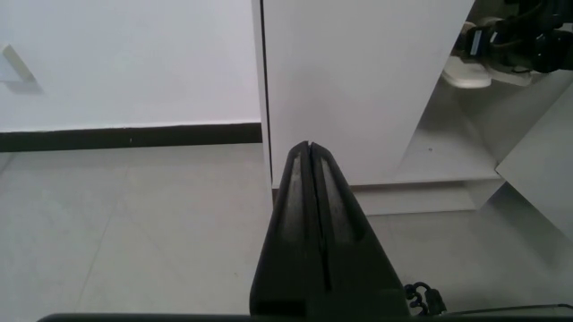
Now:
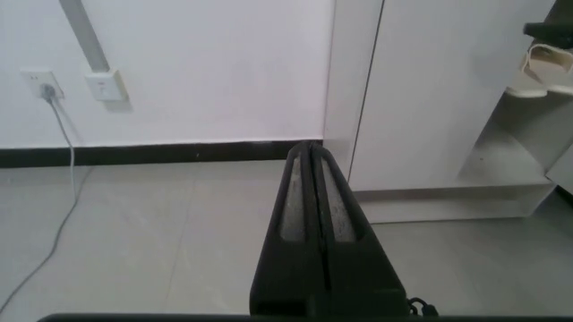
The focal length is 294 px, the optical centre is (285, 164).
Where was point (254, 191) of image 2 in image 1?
[186, 181]
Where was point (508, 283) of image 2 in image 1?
[445, 285]
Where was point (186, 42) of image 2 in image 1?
[84, 13]
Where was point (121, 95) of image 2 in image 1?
[19, 75]
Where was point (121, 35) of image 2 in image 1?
out of view
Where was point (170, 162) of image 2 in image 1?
[99, 148]
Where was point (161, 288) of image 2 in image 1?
[70, 291]
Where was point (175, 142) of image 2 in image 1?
[100, 127]
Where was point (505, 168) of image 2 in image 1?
[454, 160]
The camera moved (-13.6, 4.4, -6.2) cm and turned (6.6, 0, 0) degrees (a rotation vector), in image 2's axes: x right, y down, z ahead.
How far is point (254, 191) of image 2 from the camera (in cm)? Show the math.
Same point in image 1: (186, 181)
Lens distortion: small
Without the rotation = (186, 181) rotated by (-6.6, 0, 0) degrees = (185, 215)
Disparity in x = 185 - 254 = -69 px
Pixels from centre = 185 - 285 = -100 px
Depth = (focal length * move right - pixels from centre * move ahead) / disparity = (294 * (-13.6) - (-100) * (-6.2)) / (-69) = (-3998.4 - 620) / (-69) = -4618.4 / (-69) = 66.9 cm
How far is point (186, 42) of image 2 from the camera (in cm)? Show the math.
Same point in image 1: (84, 13)
Lens distortion: small
Without the rotation = (84, 13) rotated by (-6.6, 0, 0) degrees = (94, 54)
Disparity in x = 94 - 186 = -92 px
Pixels from centre = 94 - 285 = -191 px
Depth = (focal length * move right - pixels from centre * move ahead) / disparity = (294 * (-13.6) - (-191) * (-6.2)) / (-92) = (-3998.4 - 1184.2) / (-92) = -5182.6 / (-92) = 56.3 cm
